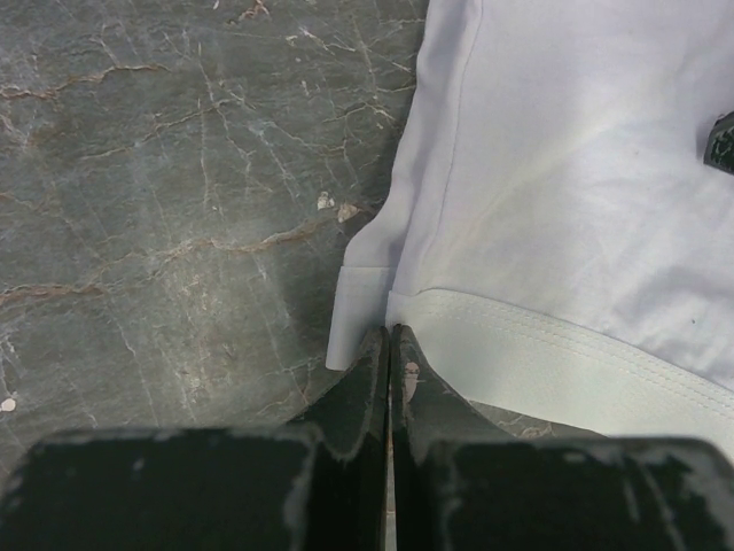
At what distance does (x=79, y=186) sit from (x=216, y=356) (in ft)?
0.198

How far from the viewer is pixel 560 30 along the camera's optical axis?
0.143m

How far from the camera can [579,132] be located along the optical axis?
0.146 metres

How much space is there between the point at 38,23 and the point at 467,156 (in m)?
0.122

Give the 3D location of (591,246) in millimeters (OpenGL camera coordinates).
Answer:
(70, 9, -151)

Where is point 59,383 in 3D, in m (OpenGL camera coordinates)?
(-0.088, -0.031, -0.146)

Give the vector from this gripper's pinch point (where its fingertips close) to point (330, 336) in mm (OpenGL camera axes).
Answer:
(-18, 1, -2)

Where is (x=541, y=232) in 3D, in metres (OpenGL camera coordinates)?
(0.054, 0.013, -0.150)

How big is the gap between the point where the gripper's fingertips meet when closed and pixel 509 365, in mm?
40

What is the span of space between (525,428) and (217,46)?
15.0 cm

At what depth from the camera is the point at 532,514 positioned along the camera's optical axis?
0.097ft

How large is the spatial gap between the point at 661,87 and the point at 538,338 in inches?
3.38

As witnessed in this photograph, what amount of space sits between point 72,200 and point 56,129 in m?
0.019

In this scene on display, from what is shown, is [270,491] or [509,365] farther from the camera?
[509,365]

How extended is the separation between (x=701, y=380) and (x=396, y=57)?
14.4cm

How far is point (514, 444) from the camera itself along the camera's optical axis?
3.2 cm

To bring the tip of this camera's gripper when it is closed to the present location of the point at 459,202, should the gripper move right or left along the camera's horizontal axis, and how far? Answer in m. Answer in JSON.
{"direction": "right", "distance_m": 0.020}

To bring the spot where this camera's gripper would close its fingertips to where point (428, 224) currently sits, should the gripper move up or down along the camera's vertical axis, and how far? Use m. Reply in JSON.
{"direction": "up", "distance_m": 0.034}

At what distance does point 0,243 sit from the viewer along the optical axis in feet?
0.464

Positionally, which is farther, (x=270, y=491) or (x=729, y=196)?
(x=729, y=196)

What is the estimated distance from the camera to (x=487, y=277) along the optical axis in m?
0.153

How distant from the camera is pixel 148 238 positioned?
14.5 cm

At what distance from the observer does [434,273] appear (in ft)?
0.494

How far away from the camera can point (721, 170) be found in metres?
0.140
